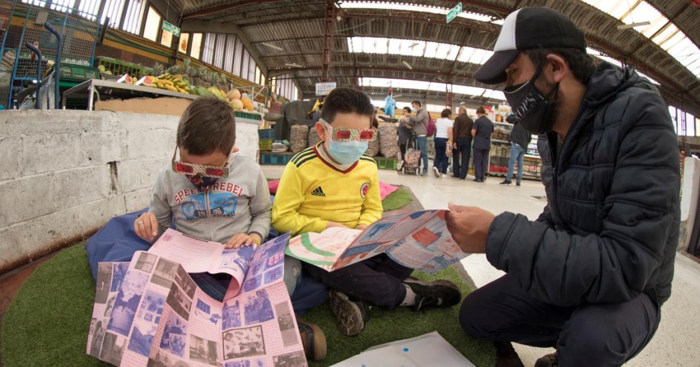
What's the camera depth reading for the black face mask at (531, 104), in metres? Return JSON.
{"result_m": 0.942}
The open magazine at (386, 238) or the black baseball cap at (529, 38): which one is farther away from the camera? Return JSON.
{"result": "open magazine"}
